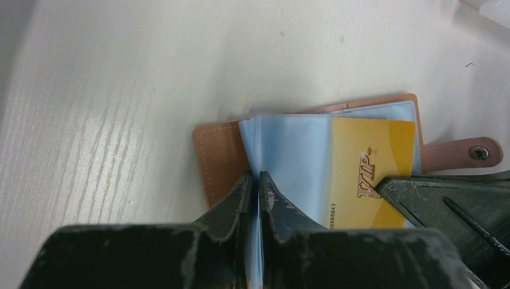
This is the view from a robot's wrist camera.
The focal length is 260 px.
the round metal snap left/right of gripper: right
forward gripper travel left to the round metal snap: 1in
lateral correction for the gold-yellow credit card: right
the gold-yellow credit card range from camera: 6in
